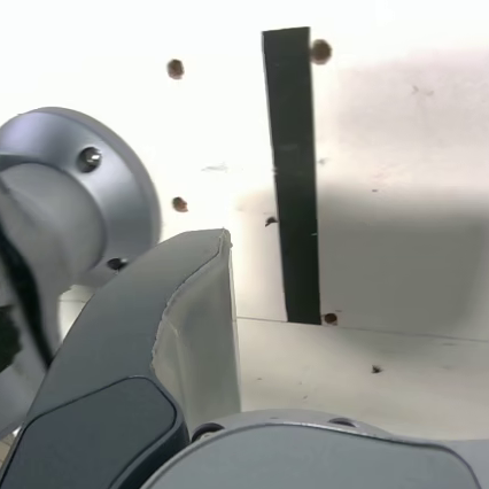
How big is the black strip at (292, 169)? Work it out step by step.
Real span ≈ 14.8 cm
Endpoints: (286, 30), (299, 323)
Span in pixels = sqrt((299 - 286)^2 + (323 - 30)^2) = 293 px
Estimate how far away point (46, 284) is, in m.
0.195
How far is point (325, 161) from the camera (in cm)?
20.3
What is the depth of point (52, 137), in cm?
22.2
